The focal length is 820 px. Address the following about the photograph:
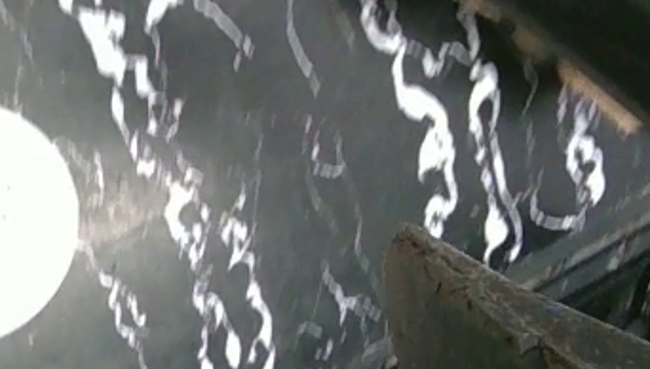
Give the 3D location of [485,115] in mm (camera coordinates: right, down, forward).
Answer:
(81, -37, 447)

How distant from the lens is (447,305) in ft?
0.397

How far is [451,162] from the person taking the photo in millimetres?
436

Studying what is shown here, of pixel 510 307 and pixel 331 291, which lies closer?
pixel 510 307

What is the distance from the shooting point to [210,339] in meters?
0.362

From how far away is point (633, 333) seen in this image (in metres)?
0.516

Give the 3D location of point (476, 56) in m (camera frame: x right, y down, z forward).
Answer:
(0.076, -0.066, 0.439)

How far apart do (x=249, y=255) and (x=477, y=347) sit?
265mm

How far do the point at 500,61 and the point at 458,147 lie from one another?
5.2cm

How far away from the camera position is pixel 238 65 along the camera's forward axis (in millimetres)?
357

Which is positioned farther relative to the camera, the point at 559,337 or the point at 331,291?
the point at 331,291

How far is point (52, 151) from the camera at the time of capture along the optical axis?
0.300 meters

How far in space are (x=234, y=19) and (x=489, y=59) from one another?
0.503ft

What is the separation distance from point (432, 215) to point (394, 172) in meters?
0.034

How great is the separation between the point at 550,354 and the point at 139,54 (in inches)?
10.44

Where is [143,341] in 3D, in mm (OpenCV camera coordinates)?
(-77, 66, 342)

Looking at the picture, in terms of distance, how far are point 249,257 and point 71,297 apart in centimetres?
8.4

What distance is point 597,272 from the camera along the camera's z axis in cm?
51.1

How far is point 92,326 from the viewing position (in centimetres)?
32.8

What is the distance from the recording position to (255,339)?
37.6 cm
